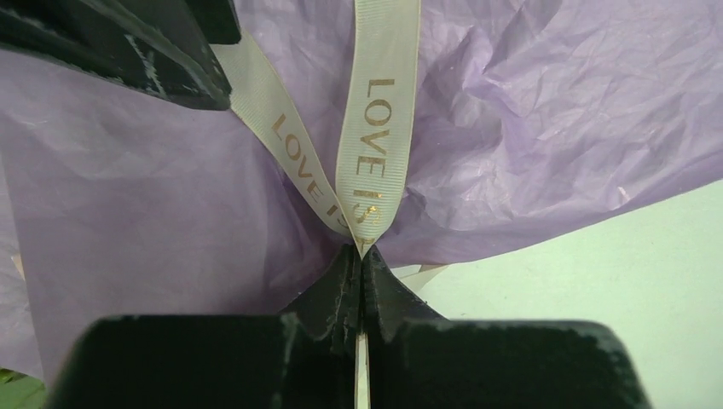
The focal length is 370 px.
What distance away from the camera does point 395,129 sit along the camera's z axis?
135mm

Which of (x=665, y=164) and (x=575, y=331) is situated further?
(x=665, y=164)

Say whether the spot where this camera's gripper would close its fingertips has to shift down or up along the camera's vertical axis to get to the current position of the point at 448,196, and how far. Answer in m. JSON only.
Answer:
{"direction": "up", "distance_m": 0.025}

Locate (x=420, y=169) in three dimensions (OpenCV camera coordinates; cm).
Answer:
(2.2, -1.8, 15.2)

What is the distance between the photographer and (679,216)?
20.4cm

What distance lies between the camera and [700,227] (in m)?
0.21

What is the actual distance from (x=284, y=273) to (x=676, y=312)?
0.839ft

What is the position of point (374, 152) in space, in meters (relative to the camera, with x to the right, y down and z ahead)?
(0.003, -0.022, 0.137)

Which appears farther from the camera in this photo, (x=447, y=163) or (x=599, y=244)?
(x=599, y=244)

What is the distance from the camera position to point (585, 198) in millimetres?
163

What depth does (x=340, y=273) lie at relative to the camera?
0.11 m

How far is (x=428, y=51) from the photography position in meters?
0.14

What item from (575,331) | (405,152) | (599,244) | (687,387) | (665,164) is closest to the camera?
(575,331)

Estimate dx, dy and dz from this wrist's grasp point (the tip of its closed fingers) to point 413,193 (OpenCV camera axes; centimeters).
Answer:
(2.1, -2.6, 0.4)

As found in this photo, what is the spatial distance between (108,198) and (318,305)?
119 mm

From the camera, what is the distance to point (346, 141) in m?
0.14

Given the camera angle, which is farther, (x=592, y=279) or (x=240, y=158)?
(x=592, y=279)

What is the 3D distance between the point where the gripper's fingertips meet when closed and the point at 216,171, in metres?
0.07

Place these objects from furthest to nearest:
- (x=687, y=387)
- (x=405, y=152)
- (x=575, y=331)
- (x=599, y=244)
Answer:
(x=687, y=387) > (x=599, y=244) > (x=405, y=152) > (x=575, y=331)

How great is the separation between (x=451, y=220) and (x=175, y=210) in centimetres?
11.8

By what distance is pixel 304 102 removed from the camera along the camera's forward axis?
0.480 ft

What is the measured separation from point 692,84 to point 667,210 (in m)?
0.08

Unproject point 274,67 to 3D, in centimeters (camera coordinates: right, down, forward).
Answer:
(-3.5, -5.5, 14.0)

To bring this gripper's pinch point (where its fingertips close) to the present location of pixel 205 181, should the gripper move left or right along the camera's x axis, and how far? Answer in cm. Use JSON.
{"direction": "left", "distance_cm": 6.7}

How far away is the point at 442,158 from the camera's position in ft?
0.49

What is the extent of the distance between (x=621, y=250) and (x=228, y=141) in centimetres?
22.3

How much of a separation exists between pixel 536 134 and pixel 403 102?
60 mm
